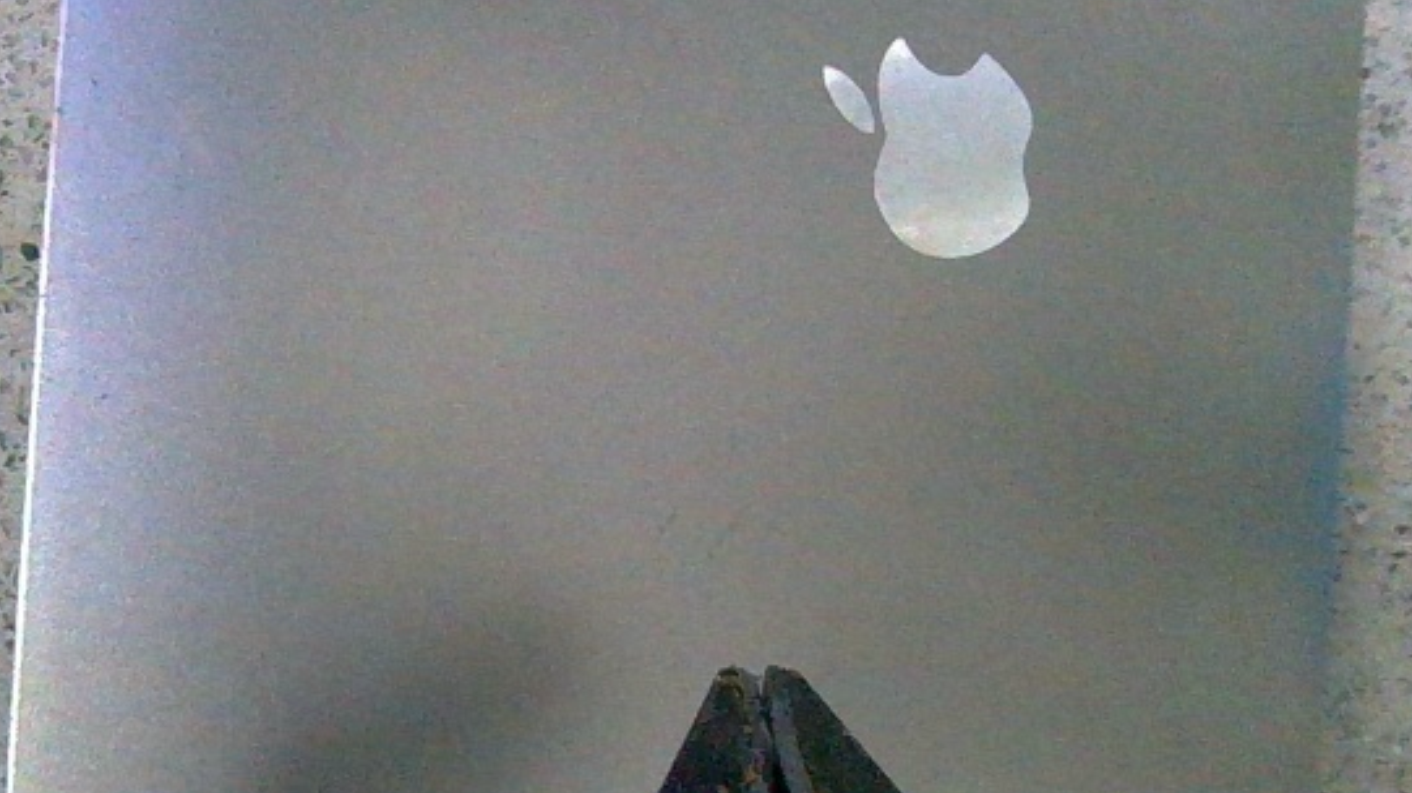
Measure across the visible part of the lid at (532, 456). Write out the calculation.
Actual size ≈ 23.3 cm
Edge pixels: (35, 456), (1332, 456)
Apparent size = 1332 − 35 = 1297 px
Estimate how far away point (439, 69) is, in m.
0.152
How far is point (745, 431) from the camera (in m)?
0.165
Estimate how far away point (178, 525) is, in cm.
14.9
